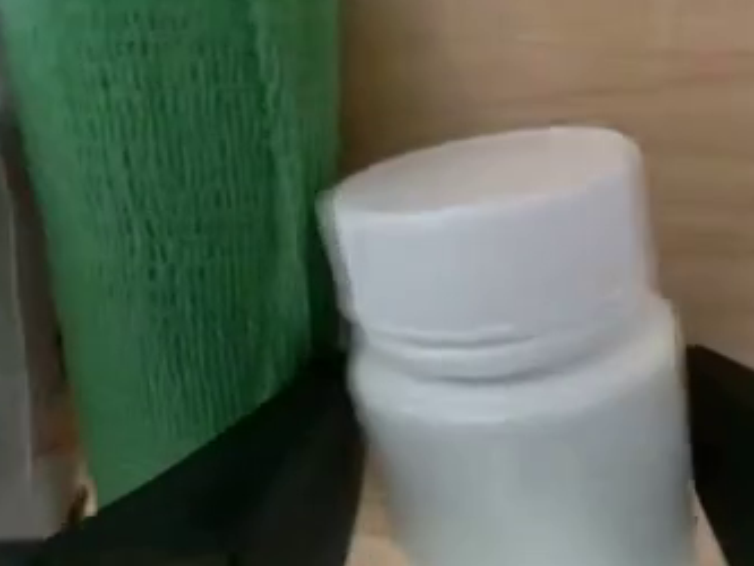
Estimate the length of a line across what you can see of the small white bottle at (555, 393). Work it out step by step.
Real size ≈ 3.9 cm
Opposite edges: (362, 423), (682, 374)
Apparent size = √((682 - 362)² + (423 - 374)²) = 324 px
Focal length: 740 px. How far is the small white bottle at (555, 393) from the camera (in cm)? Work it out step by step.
Distance from the camera = focal length · real size / apparent size = 740 · 3.9 / 324 = 8.9 cm
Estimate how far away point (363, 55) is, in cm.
10.4
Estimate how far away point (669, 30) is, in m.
0.090
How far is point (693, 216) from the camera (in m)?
0.097
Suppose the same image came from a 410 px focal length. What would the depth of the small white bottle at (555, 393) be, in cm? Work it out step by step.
Distance from the camera = focal length · real size / apparent size = 410 · 3.9 / 324 = 4.9 cm
